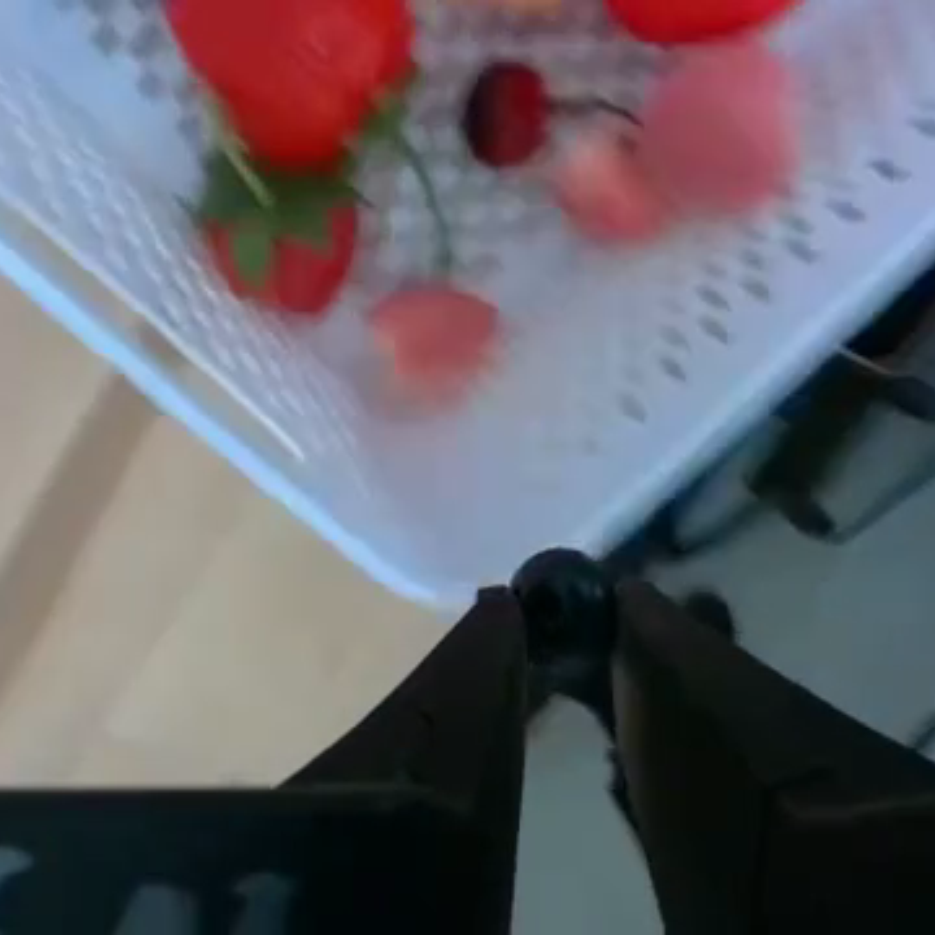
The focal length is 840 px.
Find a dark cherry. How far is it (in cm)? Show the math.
Position in the image: (505, 110)
Edge pixels: (467, 107), (546, 122)
Apparent size = sqrt((546 - 467)^2 + (122 - 107)^2) = 80 px
Physical size: about 1.8 cm
Depth = focal length * physical size / apparent size = 840 * 1.8 / 80 = 18.9 cm
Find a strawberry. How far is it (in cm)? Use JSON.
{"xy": [297, 76], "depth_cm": 15.8}
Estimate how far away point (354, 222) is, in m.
0.186
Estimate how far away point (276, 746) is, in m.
0.252
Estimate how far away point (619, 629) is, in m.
0.095
